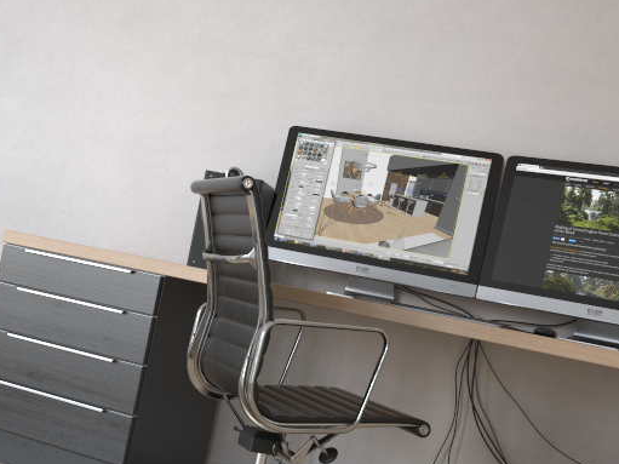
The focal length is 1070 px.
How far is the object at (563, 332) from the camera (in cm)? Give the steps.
Opposite edges: (494, 321), (611, 341)
Physical size ≈ 32.2 cm
Apparent size = sqrt((611 - 494)^2 + (341 - 321)^2) = 119 px
Depth = focal length * physical size / apparent size = 1070 * 32.2 / 119 = 289.5 cm
